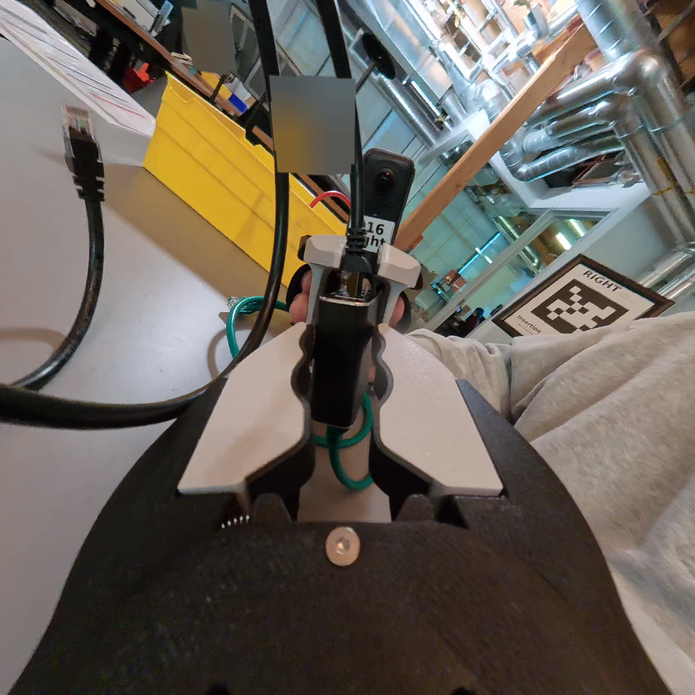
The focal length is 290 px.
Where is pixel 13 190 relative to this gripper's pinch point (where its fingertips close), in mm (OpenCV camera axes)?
(-213, -91, 43)

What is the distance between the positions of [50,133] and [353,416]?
0.379 meters

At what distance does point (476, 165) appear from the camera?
2523mm

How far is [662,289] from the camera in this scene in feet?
7.783

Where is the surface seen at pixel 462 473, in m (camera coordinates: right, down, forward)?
(0.026, 0.028, 0.065)

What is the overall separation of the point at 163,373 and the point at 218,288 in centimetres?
13.1

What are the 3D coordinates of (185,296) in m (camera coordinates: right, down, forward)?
(-0.131, -0.041, 0.235)

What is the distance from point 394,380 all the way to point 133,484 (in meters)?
0.071

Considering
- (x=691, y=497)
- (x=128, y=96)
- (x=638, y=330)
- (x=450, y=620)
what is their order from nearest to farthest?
(x=450, y=620), (x=691, y=497), (x=638, y=330), (x=128, y=96)

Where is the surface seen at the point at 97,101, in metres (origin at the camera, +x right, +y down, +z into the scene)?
(-0.347, -0.340, 0.404)

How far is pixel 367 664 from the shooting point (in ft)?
0.126

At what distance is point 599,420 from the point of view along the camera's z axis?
27.8cm

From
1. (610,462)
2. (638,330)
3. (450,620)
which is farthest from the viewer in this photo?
(638,330)

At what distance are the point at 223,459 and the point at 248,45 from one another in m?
2.771

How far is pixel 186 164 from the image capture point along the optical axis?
1.139 feet

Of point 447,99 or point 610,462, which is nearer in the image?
point 610,462

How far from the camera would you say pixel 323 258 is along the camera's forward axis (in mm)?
138

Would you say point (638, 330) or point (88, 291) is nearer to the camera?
point (88, 291)

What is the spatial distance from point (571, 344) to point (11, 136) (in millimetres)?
578

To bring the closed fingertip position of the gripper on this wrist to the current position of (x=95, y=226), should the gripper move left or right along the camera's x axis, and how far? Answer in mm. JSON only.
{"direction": "left", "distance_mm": 119}

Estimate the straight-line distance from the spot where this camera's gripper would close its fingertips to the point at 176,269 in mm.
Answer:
190

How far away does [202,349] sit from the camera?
20.6 cm

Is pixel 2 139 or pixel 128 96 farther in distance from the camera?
pixel 128 96

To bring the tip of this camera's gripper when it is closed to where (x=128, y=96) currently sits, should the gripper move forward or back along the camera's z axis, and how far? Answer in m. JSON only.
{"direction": "forward", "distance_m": 0.384}

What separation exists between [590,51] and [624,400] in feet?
10.946

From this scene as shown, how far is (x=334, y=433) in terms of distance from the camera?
17.8 cm

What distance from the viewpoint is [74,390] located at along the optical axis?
0.131 meters
